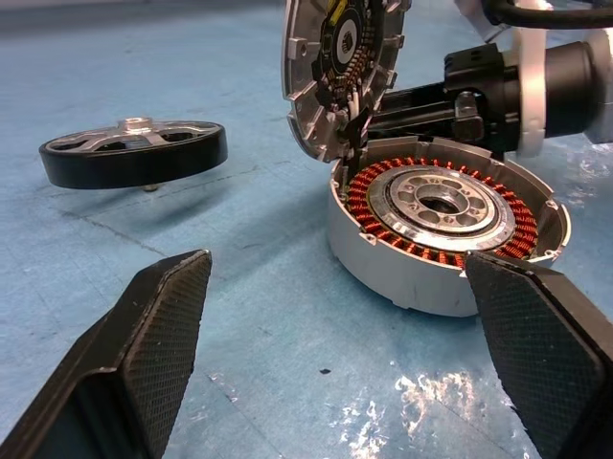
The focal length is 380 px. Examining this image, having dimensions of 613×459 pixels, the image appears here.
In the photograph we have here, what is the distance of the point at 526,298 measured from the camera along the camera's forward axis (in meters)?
0.076

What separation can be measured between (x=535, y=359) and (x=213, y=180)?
17.6 centimetres

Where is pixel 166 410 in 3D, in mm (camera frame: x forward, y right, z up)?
(74, -27, -36)

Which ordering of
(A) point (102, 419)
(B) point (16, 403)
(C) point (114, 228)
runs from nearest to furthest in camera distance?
(A) point (102, 419), (B) point (16, 403), (C) point (114, 228)

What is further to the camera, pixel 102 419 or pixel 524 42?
pixel 524 42

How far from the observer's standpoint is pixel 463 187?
0.168m

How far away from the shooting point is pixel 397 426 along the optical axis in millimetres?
115

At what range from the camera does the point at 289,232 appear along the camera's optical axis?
0.181 meters

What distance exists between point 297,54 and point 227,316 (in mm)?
95

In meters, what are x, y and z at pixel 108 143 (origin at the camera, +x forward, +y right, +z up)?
(0.174, -0.090, 0.040)

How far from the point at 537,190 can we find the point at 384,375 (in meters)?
0.106

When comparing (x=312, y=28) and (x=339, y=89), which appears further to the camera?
(x=339, y=89)

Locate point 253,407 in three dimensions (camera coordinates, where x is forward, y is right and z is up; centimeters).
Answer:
(11.7, -1.6, -5.6)

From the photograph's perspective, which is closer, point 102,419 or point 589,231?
point 102,419

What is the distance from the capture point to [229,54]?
0.380 metres

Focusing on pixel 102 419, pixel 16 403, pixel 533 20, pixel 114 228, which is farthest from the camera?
pixel 114 228

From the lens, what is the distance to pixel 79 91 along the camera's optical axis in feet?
0.955

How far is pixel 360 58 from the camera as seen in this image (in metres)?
0.162

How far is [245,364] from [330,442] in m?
0.037

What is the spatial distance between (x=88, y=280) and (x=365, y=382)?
11.5cm

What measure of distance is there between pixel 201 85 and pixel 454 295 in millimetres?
272

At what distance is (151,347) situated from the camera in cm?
6.8

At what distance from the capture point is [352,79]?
162 millimetres
